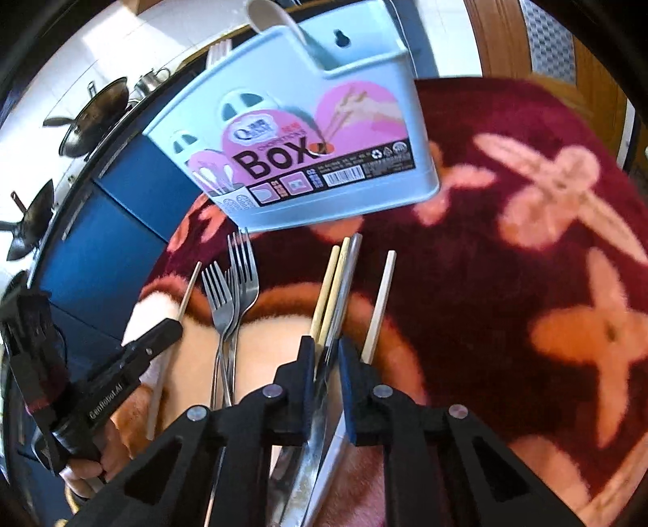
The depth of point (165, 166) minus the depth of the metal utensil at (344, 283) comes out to fourteen inches.
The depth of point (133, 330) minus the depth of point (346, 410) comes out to six inches.
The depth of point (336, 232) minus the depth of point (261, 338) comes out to one inch.
